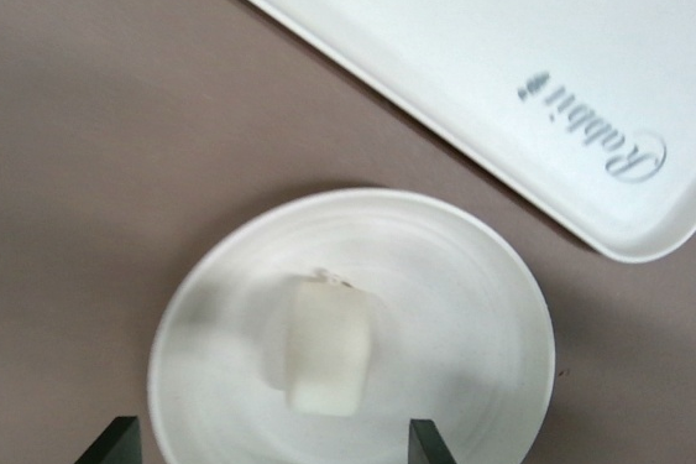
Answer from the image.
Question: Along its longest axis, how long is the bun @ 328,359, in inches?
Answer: Around 2.6 in long.

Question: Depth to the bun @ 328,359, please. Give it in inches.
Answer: Depth: 9.1 in.

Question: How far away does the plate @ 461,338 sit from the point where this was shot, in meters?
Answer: It's roughly 0.256 m from the lens.

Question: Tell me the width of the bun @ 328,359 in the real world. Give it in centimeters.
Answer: 4.2 cm or so.

